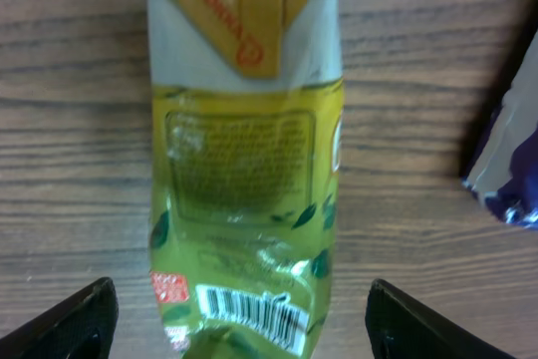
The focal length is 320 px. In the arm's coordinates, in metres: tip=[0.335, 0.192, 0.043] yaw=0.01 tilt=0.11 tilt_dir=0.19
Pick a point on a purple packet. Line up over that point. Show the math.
Purple packet: pixel (514, 178)
Going straight down, the gripper lands at: (238, 292)
Error right in the image ≈ 0.093 m
Error up in the image ≈ 0.028 m
Image right, in the arm's axes = (cos(yaw), sin(yaw)) = (cos(0.01), sin(0.01)) = (1.000, 0.010)
Image up, in the arm's axes = (-sin(yaw), cos(yaw)) = (-0.010, 1.000)
Move = error right × image right + error up × image up = 0.093 × (1.000, 0.010) + 0.028 × (-0.010, 1.000) = (0.093, 0.029) m
Goal = tip + move = (0.335, 0.192) + (0.093, 0.029) = (0.428, 0.221) m
Length of the move = √(0.093² + 0.029²) = 0.097 m
Lined up before the move (within 0.02 m)? 0.097 ≥ 0.02, so no
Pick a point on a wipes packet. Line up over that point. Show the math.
Wipes packet: pixel (246, 53)
Going straight down, the gripper lands at: (238, 292)
Error right in the image ≈ 0.002 m
Error up in the image ≈ 0.067 m
Image right, in the arm's axes = (cos(yaw), sin(yaw)) = (cos(0.01), sin(0.01)) = (1.000, 0.010)
Image up, in the arm's axes = (-sin(yaw), cos(yaw)) = (-0.010, 1.000)
Move = error right × image right + error up × image up = 0.002 × (1.000, 0.010) + 0.067 × (-0.010, 1.000) = (0.001, 0.067) m
Goal = tip + move = (0.335, 0.192) + (0.001, 0.067) = (0.336, 0.259) m
Length of the move = √(0.001² + 0.067²) = 0.067 m
Lined up before the move (within 0.02 m)? 0.067 ≥ 0.02, so no
